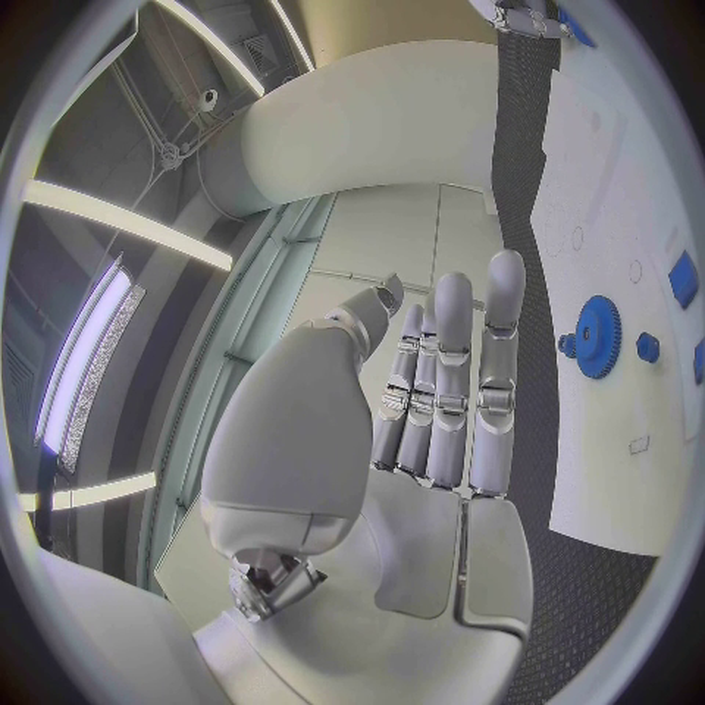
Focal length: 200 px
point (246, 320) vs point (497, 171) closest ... Point (497, 171)
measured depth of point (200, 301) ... 1.36 m
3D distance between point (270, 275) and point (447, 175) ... 1.78 m
